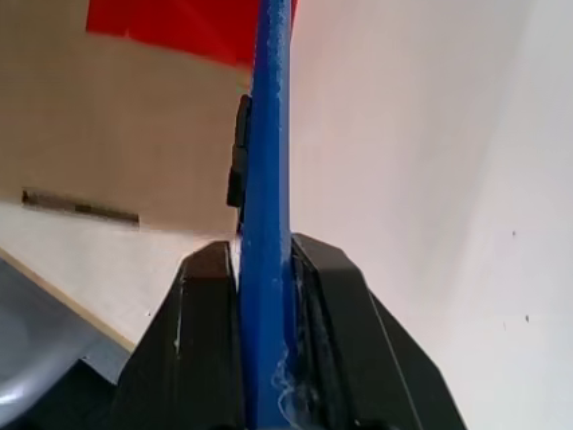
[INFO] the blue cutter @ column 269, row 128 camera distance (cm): 8
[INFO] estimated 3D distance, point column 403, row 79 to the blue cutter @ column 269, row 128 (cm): 12
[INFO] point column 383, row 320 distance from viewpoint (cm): 7
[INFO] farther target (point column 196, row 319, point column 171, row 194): point column 171, row 194
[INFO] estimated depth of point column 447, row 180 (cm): 20
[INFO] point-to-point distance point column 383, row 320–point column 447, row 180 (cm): 14
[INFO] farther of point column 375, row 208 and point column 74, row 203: point column 375, row 208
